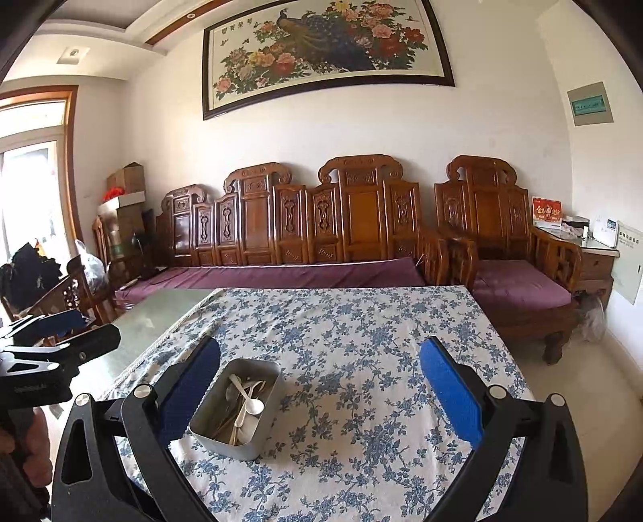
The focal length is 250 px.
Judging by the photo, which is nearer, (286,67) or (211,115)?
(286,67)

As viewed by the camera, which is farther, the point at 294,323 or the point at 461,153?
the point at 461,153

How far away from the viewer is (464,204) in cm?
128.6

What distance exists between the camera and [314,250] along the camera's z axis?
1.546 meters

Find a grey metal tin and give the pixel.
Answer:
[209,435]

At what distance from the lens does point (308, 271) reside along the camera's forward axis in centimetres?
140.2

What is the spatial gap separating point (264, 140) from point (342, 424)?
66.09 inches

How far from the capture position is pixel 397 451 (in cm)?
30.0

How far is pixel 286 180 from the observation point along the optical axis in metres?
1.530

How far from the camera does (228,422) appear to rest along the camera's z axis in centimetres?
38.0

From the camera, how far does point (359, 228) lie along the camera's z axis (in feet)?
4.809

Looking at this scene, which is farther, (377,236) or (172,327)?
(377,236)

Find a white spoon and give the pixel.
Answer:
(252,406)

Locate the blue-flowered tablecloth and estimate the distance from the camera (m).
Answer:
(361, 361), 0.526 m

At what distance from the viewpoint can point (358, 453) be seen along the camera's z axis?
311mm

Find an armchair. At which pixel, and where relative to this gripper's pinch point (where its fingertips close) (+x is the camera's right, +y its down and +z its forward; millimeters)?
[502, 240], offset (1141, -228, 1111)

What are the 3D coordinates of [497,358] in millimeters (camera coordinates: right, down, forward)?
(410, 202, 438)

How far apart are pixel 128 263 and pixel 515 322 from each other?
8.227ft

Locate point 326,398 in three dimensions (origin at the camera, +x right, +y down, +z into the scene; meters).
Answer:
(0.012, 0.246, 0.433)

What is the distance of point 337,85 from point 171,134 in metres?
1.426

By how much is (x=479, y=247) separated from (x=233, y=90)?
2.011 m
